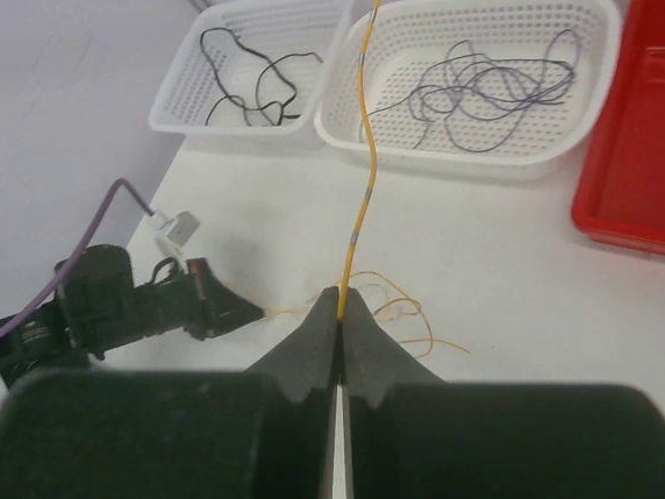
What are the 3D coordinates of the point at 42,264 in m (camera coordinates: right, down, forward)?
(-0.515, 0.027, 0.809)

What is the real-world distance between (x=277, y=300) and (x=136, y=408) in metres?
0.621

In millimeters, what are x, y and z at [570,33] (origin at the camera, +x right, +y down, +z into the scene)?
(297, -270, 553)

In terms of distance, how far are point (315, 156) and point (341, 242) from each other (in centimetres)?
16.5

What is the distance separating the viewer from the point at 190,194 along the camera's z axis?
0.825m

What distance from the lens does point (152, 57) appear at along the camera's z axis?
2.859 ft

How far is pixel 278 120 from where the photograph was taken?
0.785 m

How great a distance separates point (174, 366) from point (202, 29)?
1.983 ft

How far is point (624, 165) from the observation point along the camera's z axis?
49.7 cm

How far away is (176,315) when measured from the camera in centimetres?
53.6

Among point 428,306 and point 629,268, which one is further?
point 428,306

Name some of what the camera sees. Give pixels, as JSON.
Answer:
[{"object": "yellow cable", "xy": [373, 161]}]

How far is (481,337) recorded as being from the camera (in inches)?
19.92

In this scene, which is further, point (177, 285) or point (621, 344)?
point (177, 285)

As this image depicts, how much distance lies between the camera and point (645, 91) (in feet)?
1.690

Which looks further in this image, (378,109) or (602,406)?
(378,109)

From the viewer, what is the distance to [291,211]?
70.2 cm

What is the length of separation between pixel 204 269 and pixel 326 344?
493 millimetres
